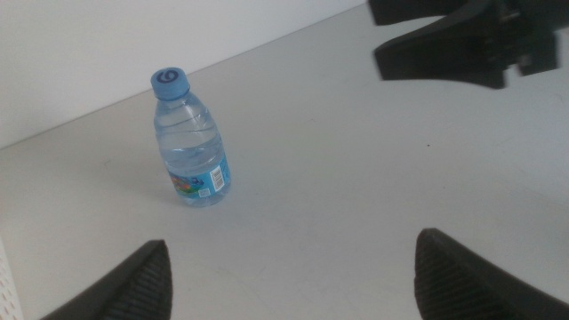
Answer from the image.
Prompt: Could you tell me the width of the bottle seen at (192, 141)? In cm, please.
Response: 6.0 cm

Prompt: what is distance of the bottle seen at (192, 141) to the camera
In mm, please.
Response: 401 mm

